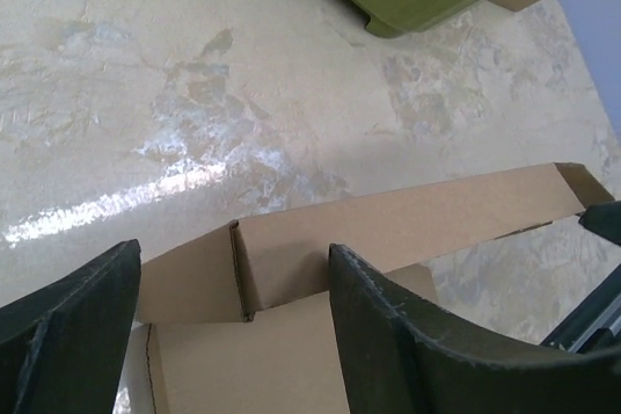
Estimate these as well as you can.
Question: fingers to the box @ (x=243, y=365) how far
I need it in mm.
Answer: 151 millimetres

